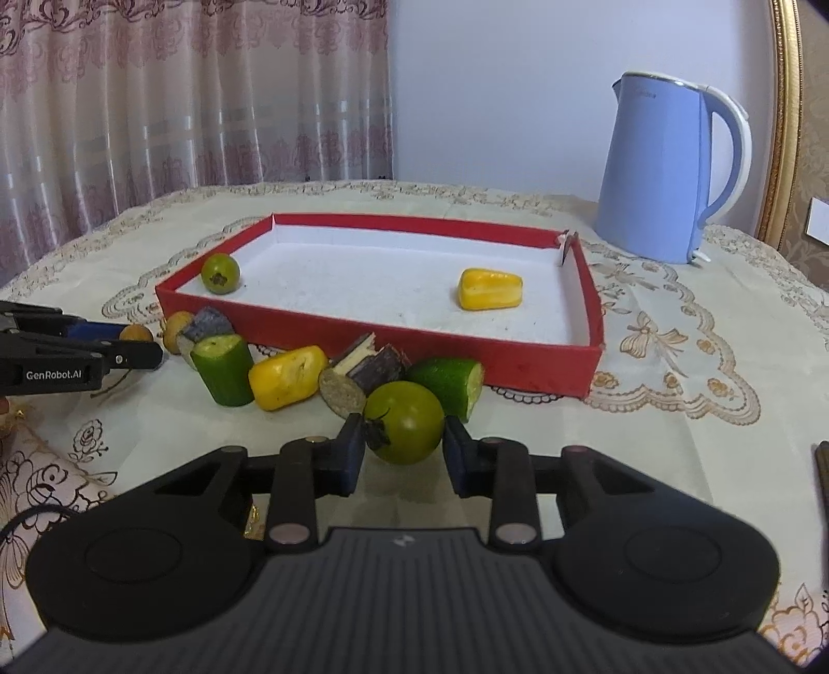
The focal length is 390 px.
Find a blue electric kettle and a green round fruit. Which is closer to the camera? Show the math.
Blue electric kettle: pixel (654, 209), depth ≈ 37.4 cm
Green round fruit: pixel (404, 415), depth ≈ 12.9 cm
Comparison: 12.9 < 37.4
Closer to the camera: green round fruit
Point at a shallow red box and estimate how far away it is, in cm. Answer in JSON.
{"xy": [326, 279], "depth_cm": 32.9}
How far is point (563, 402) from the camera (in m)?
0.20
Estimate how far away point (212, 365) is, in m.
0.19
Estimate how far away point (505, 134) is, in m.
1.08
